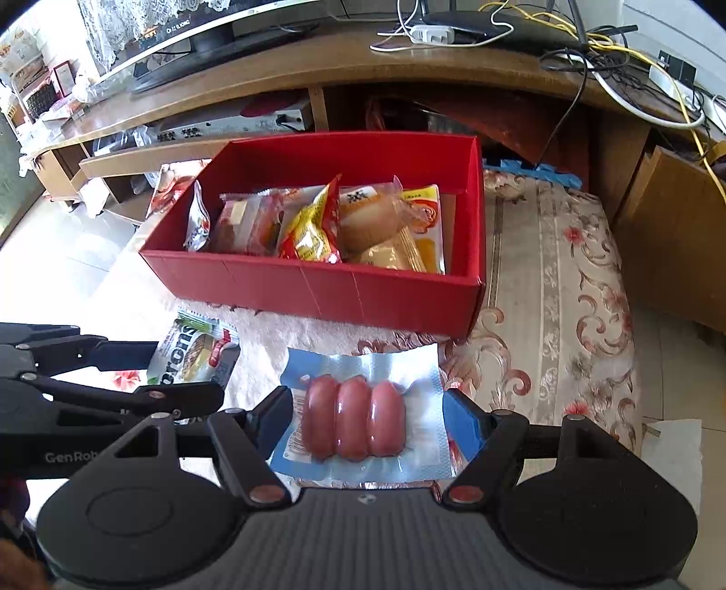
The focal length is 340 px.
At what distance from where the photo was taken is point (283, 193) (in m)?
0.289

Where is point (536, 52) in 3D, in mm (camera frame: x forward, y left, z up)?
(300, -223, 345)

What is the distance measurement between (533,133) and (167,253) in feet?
1.470

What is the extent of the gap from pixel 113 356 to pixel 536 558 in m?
0.218

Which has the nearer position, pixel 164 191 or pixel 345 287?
pixel 345 287

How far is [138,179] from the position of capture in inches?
27.59

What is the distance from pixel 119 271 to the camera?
346 mm

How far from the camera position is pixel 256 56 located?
41.4 cm

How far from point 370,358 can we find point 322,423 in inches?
1.67

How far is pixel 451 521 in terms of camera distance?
0.049 m

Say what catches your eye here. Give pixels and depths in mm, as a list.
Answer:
- red box (318, 286): 230 mm
- sausage pack (359, 418): 134 mm
- wafer packet (195, 350): 180 mm

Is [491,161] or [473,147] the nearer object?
[473,147]

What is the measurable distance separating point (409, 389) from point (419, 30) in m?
0.438

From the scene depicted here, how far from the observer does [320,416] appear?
13.4 cm

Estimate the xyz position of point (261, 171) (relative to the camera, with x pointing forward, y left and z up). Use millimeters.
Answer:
(369, 127, 174)

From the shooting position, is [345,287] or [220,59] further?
[220,59]

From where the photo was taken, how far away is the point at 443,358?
24.4 cm

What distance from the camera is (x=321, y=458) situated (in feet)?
0.430
